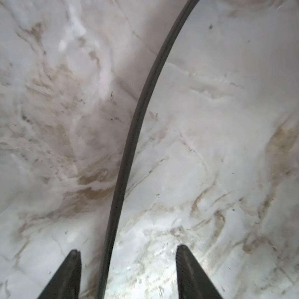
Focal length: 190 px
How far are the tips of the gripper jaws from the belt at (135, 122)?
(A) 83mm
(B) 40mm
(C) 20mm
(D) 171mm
A
